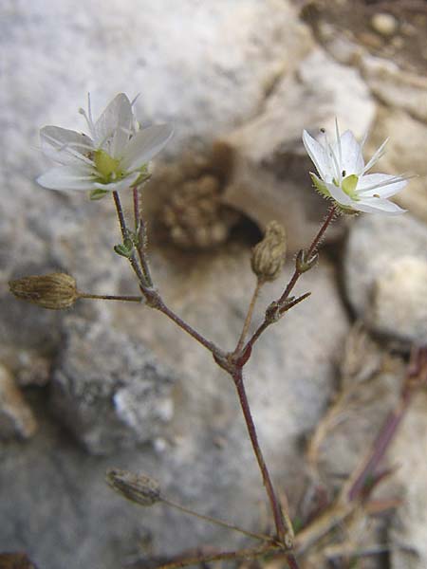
> Figure out the length of the white flower at (102, 151). Give it in cm.
About 1.2 centimeters.
> Camera distance of the dried seed capsule at (46, 290) in cm?
About 8.7 centimeters.
